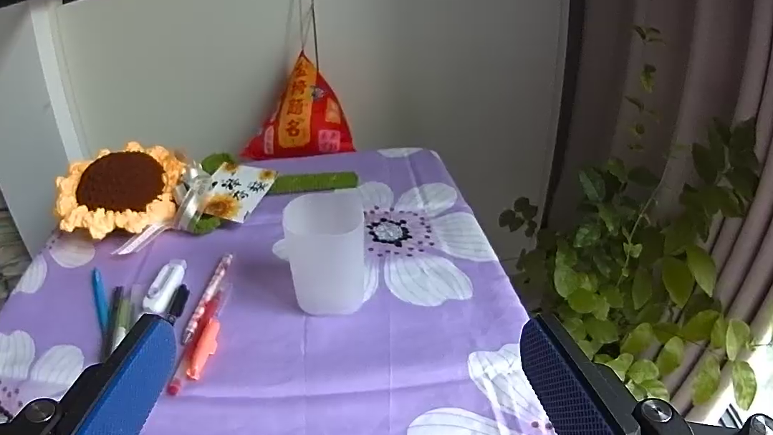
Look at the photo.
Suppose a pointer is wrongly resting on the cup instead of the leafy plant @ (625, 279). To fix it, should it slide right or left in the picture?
Right.
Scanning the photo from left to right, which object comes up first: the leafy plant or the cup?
The cup.
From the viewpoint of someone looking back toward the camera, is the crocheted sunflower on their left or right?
Right.
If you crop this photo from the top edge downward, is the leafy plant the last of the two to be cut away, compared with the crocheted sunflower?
Yes.
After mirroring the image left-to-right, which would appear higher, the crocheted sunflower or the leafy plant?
The crocheted sunflower.
